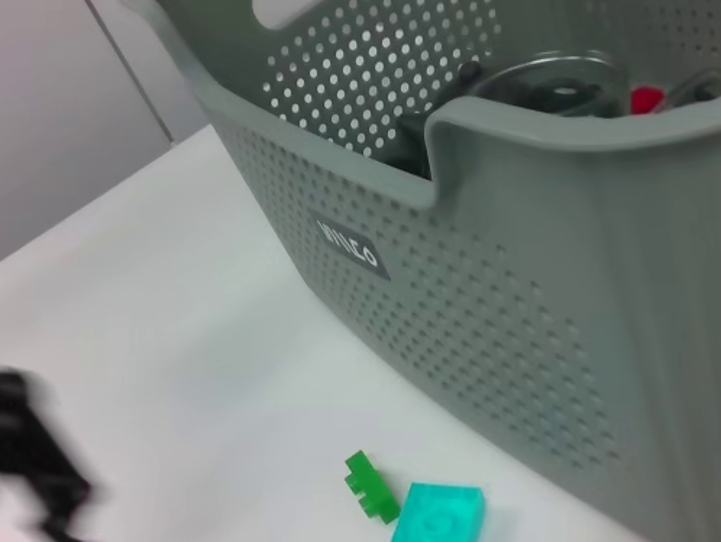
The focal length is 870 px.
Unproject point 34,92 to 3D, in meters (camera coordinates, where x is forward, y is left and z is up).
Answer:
(0.799, 0.292, 0.160)

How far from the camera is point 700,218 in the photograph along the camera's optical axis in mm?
192

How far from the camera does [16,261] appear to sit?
2.316ft

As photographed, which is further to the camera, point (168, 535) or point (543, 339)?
point (168, 535)

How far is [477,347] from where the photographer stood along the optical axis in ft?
1.030

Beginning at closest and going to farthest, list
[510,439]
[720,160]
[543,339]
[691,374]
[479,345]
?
[720,160], [691,374], [543,339], [479,345], [510,439]

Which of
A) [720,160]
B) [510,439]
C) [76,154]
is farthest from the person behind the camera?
[76,154]

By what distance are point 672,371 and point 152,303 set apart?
41.2cm

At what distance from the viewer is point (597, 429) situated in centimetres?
28.1

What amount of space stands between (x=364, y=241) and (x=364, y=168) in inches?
2.25

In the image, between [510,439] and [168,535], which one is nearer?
[510,439]

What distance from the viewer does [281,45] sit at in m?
0.496

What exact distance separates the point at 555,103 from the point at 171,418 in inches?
10.67

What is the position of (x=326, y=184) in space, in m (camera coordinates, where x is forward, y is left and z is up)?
(0.333, 0.013, 0.033)

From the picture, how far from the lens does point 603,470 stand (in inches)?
11.79

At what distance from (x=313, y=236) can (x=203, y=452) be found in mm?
136

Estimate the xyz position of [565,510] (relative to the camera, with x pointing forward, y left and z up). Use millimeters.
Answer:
(348, -81, -95)

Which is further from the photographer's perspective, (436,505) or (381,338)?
(381,338)

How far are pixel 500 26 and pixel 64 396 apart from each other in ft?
1.163

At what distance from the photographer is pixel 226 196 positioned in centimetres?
65.2

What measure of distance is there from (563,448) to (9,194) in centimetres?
65.7

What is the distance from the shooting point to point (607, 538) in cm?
33.2

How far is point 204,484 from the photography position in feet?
1.428
